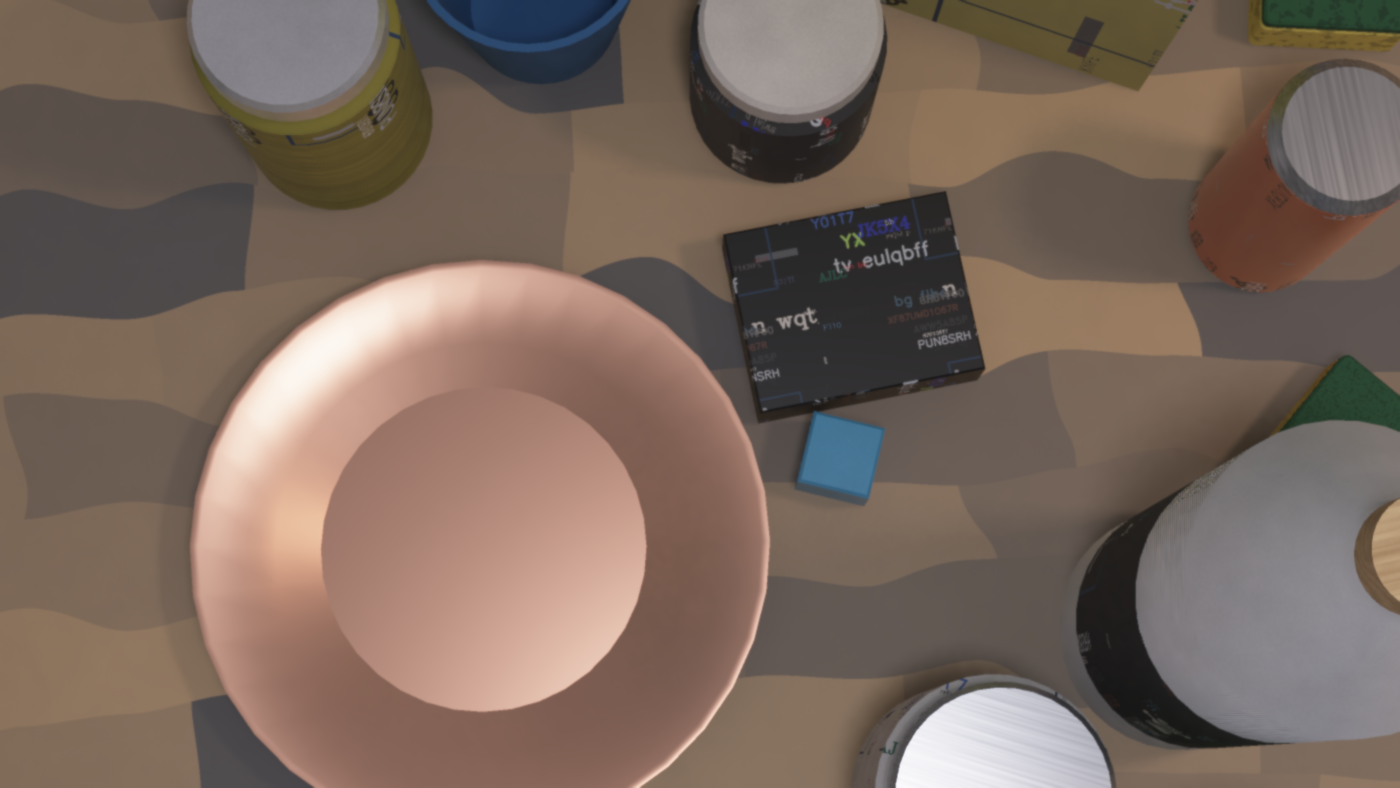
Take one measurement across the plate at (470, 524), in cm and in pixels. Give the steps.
Real span ≈ 20.9 cm
Edges: (192, 524), (767, 524)
Span in pixels = 767 - 192 = 575 px
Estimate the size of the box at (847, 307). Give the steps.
Real span ≈ 8.5 cm
Edges: (738, 329), (966, 284)
Span in pixels = sqrt((966 - 738)^2 + (329 - 284)^2) = 232 px
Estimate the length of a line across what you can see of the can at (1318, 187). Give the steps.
Real span ≈ 5.1 cm
Edges: (1249, 127), (1365, 227)
Span in pixels = sqrt((1365 - 1249)^2 + (227 - 127)^2) = 153 px
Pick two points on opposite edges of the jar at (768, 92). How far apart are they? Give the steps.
Real span ≈ 6.8 cm
Edges: (689, 92), (876, 92)
Span in pixels = 876 - 689 = 187 px
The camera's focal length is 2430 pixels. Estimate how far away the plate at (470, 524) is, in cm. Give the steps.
Depth = focal length * real span / span in pixels = 2430 * 20.9 / 575 = 88.3 cm
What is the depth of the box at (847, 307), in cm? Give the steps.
Depth = focal length * real span / span in pixels = 2430 * 8.5 / 232 = 89.0 cm
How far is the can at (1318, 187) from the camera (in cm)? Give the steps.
Depth = focal length * real span / span in pixels = 2430 * 5.1 / 153 = 81.0 cm
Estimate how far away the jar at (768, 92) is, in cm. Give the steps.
Depth = focal length * real span / span in pixels = 2430 * 6.8 / 187 = 88.4 cm
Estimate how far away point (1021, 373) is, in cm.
91.5
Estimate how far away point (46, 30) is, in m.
0.934
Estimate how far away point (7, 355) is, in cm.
91.4
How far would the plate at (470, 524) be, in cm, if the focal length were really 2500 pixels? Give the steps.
Depth = focal length * real span / span in pixels = 2500 * 20.9 / 575 = 90.9 cm
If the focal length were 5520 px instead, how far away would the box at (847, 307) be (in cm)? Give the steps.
Depth = focal length * real span / span in pixels = 5520 * 8.5 / 232 = 202.2 cm
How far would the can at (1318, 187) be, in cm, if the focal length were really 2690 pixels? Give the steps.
Depth = focal length * real span / span in pixels = 2690 * 5.1 / 153 = 89.7 cm
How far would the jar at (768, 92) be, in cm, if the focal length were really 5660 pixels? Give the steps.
Depth = focal length * real span / span in pixels = 5660 * 6.8 / 187 = 205.8 cm
